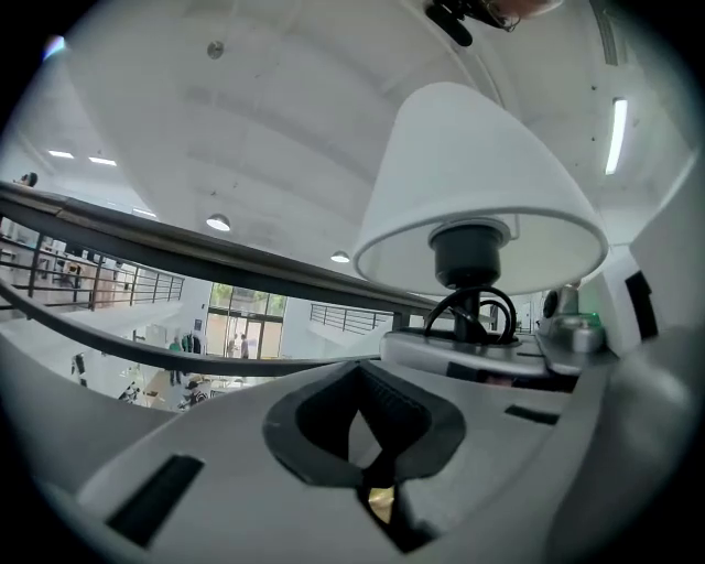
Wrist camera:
how about the spot at x=227, y=311, is it farther than 4 m from the camera
A) Yes
B) No
A
how about the spot at x=261, y=332, is it farther than 2.5 m from the camera
A) Yes
B) No
A
how about the spot at x=251, y=278, is it farther than 0.1 m from the camera
A) Yes
B) No
A
